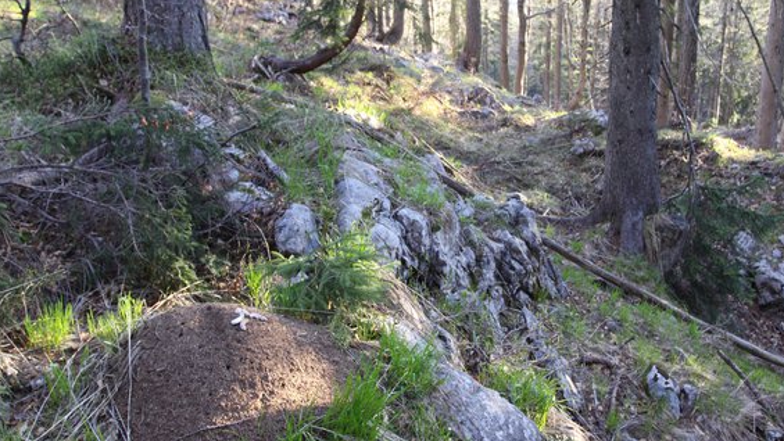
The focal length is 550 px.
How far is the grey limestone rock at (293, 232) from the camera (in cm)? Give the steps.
Edges: (296, 203), (296, 255)
Real size ≈ 31.9 cm
Size in the image = 255 − 203 = 52 px
Distance = focal length × real size ÷ size in the image = 550 × 31.9 ÷ 52 = 337.4 cm
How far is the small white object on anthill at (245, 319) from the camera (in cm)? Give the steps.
Edges: (234, 310), (268, 320)
Real size ≈ 15.1 cm
Size in the image = √((268 − 234)² + (320 − 310)²) = 35 px
Distance = focal length × real size ÷ size in the image = 550 × 15.1 ÷ 35 = 237.3 cm
